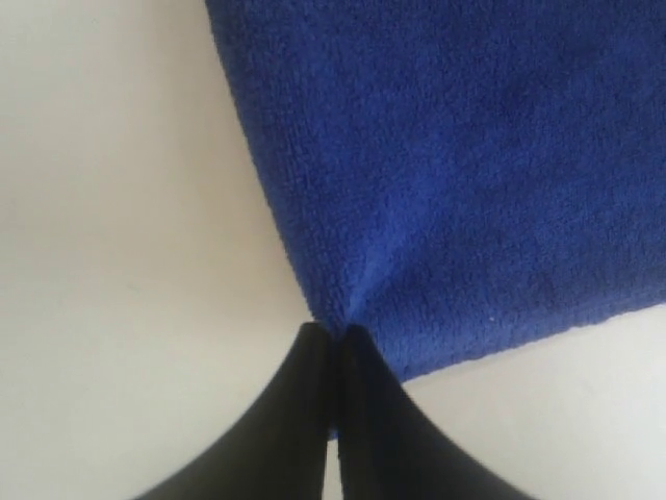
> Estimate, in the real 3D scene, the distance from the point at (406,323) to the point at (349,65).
Looks like 8.1 cm.
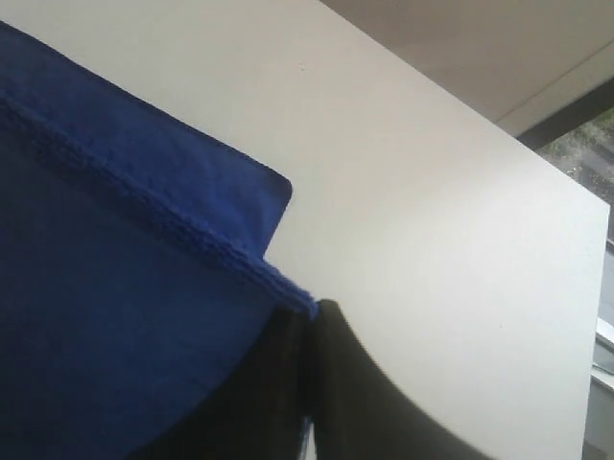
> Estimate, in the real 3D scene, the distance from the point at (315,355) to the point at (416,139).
Looks like 43.2 cm.
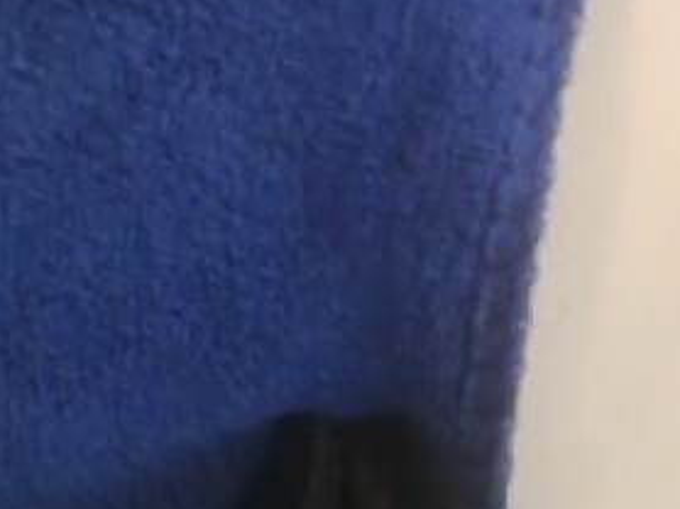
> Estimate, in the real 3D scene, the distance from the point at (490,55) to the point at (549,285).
Looks like 2.9 cm.
